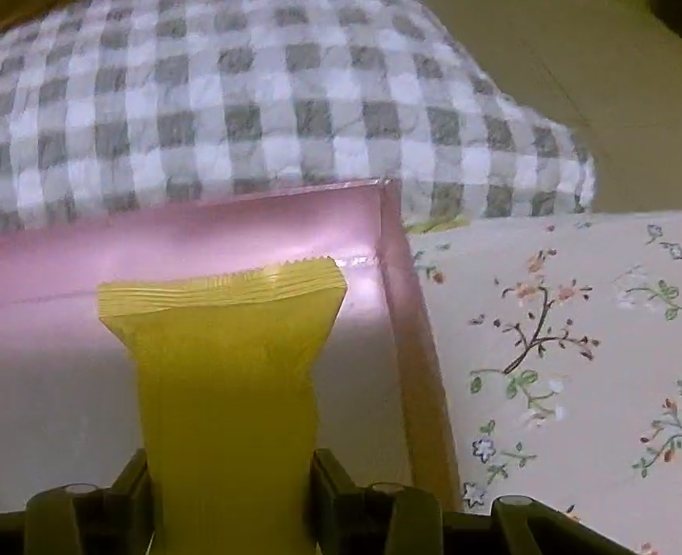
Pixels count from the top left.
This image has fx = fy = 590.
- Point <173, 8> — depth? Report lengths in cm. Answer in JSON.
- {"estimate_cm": 29.1}
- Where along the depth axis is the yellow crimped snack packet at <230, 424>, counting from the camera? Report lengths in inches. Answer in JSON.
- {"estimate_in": 4.9}
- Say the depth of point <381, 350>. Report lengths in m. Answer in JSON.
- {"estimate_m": 0.228}
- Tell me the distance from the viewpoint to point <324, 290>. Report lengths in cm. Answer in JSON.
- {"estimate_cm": 14.9}
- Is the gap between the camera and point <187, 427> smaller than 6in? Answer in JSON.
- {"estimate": true}
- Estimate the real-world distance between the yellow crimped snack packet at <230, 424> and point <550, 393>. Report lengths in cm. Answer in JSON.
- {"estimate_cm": 14.1}
